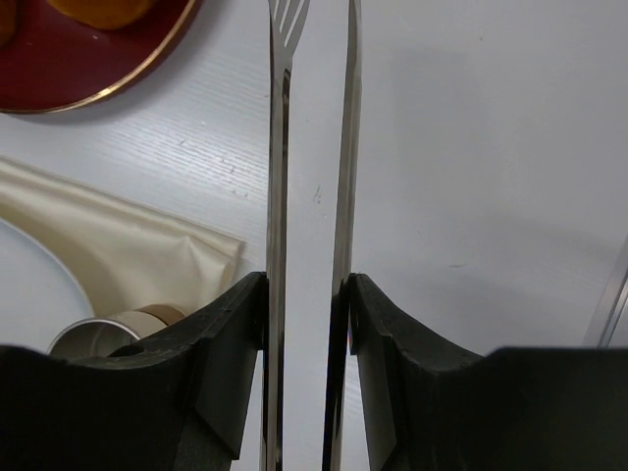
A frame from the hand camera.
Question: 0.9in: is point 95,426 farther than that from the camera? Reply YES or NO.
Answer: YES

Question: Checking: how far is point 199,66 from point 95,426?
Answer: Estimated: 12.1in.

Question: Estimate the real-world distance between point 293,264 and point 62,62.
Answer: ~9.7in

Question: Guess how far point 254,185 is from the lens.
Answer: Approximately 12.1in.

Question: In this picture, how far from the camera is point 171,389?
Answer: I'd say 2.4in.

